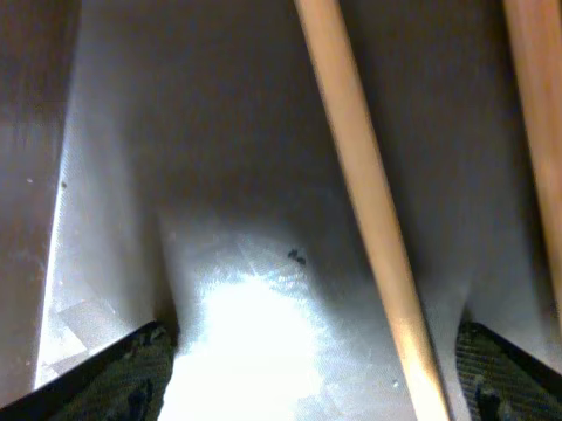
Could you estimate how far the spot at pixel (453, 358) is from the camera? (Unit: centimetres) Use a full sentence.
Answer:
The image puts the spot at pixel (453, 358) at a depth of 9.4 cm.
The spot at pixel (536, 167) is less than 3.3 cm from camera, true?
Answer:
no
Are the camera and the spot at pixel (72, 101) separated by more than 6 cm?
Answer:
yes
